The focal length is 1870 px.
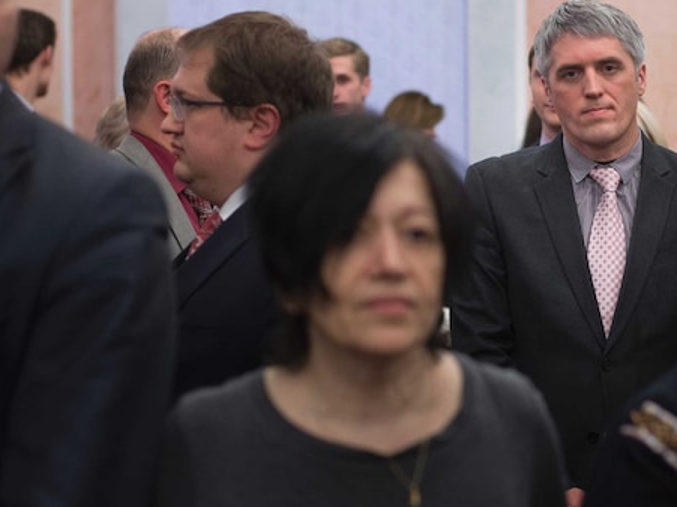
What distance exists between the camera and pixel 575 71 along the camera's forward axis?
430 centimetres

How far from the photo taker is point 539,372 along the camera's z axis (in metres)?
4.01

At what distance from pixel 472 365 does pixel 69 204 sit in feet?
1.75

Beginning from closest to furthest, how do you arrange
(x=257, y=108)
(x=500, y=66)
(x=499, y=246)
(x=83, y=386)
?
1. (x=83, y=386)
2. (x=257, y=108)
3. (x=499, y=246)
4. (x=500, y=66)

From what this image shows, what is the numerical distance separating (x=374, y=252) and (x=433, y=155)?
156 millimetres

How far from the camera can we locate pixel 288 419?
217 cm

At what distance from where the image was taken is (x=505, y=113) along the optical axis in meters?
7.95

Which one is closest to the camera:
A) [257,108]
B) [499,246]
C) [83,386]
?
[83,386]

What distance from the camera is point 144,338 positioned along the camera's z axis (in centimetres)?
213

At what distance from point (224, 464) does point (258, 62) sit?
3.61ft

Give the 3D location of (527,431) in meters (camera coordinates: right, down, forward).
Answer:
(0.23, 0.22, 2.26)

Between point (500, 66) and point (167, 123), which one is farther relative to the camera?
point (500, 66)

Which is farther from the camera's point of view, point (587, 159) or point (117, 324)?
point (587, 159)

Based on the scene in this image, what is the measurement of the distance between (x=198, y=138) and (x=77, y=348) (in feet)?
3.54

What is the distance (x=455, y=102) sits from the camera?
8.05 m

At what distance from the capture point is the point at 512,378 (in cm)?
231

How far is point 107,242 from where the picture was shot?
2125 millimetres

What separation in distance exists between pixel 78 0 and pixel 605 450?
6.53 metres

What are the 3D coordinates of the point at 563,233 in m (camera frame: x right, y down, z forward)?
(0.49, -0.04, 4.08)

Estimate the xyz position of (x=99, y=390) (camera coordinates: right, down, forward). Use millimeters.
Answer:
(-264, 152, 2091)

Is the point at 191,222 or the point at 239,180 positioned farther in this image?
the point at 191,222

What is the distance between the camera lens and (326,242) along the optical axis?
2.11 m

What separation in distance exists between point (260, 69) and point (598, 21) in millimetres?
1501
